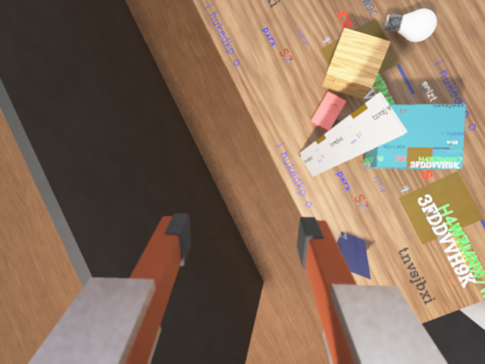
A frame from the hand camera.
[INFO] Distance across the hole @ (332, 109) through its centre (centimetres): 1.9
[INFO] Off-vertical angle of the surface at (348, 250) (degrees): 24
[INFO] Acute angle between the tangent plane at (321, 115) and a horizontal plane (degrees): 0
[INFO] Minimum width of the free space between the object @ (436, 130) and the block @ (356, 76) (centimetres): 3.3
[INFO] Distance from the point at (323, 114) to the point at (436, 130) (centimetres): 18.1
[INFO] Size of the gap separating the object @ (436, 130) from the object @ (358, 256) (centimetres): 12.8
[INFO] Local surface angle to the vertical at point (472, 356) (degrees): 0
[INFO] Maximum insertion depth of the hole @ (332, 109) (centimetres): 0.4
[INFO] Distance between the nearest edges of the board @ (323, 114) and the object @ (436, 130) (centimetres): 4.3
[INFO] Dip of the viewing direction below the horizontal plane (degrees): 81
